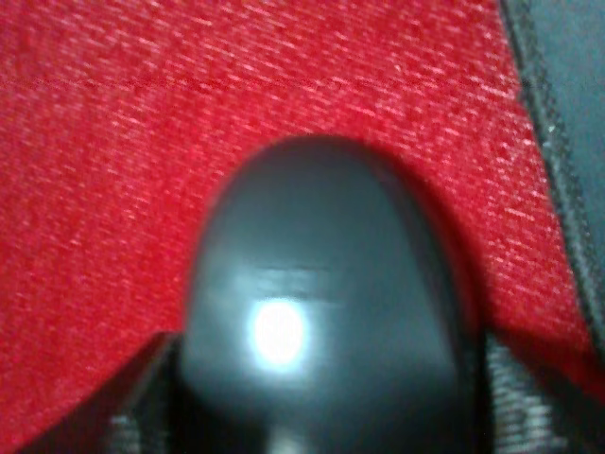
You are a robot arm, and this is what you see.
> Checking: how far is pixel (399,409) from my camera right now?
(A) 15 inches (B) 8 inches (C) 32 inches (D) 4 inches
D
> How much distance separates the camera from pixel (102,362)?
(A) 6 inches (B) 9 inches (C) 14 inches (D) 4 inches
D
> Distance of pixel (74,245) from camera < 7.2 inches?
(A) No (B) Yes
B
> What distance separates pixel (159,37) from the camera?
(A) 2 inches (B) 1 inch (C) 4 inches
C
